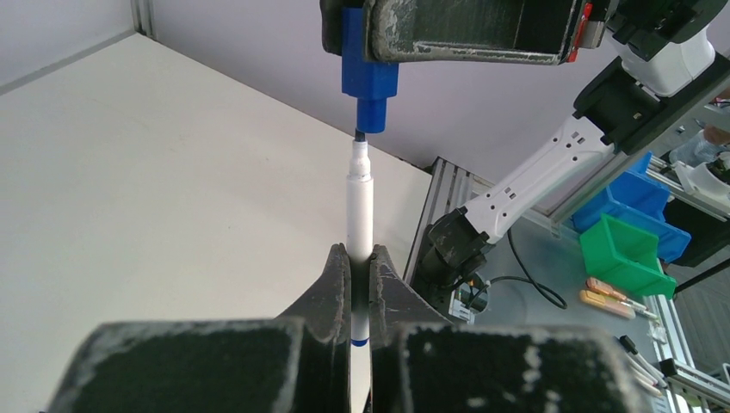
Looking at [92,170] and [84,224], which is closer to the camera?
[84,224]

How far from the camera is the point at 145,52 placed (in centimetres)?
75.8

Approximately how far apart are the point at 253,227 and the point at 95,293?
0.714 feet

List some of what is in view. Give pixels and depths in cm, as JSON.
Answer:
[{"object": "blue cap", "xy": [370, 82], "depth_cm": 10.0}, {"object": "white pen", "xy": [359, 206], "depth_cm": 12.0}]

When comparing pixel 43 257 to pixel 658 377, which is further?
pixel 658 377

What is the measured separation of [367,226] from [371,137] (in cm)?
76.0

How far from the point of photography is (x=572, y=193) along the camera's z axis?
2.599 feet

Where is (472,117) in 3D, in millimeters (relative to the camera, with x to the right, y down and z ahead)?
(218, -188, 764)

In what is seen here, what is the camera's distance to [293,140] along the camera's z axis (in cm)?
73.5

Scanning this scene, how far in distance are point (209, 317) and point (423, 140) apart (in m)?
0.567

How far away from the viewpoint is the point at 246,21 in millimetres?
755

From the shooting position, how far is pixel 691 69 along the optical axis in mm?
357

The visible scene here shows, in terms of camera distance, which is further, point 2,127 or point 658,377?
point 658,377

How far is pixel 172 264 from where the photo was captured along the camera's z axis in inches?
19.82

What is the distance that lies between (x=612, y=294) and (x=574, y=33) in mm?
757

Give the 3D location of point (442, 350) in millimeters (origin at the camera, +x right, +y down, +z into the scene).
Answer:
(7, 13, 33)

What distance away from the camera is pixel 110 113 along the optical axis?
63.1 cm

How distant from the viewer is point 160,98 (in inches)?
27.14
